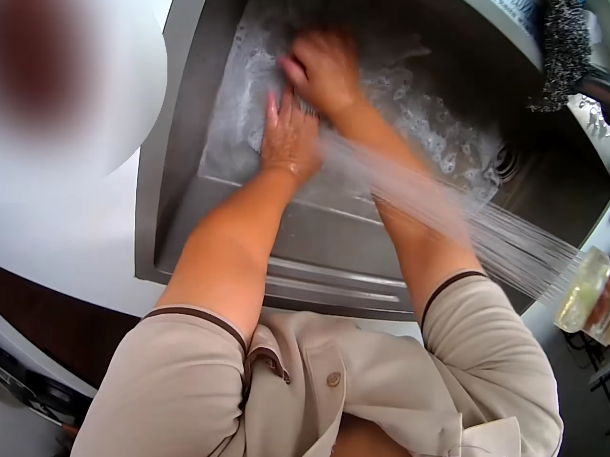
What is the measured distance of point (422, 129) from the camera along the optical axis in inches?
18.19

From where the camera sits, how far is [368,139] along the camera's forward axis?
36.0 cm

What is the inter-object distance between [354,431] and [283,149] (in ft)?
1.216

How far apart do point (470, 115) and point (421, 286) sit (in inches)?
14.34

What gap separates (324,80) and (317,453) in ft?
1.244

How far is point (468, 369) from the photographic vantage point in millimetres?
190

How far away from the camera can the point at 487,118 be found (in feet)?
1.515

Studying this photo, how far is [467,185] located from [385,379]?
1.659 feet

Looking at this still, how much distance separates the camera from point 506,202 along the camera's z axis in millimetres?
595

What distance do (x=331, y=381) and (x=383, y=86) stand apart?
0.404 metres

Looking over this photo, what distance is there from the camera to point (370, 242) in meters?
0.526

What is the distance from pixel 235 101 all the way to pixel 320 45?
0.150 meters

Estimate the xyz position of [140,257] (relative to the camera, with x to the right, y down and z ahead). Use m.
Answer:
(-0.181, 0.034, 0.290)

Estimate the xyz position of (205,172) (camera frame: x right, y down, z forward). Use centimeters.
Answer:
(-16.5, -9.2, 46.6)

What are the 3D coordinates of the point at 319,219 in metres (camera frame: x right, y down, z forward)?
(0.024, -0.015, 0.508)

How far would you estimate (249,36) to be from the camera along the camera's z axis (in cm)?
33.6

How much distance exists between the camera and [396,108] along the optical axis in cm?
43.4

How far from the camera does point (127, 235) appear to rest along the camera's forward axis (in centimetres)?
26.8
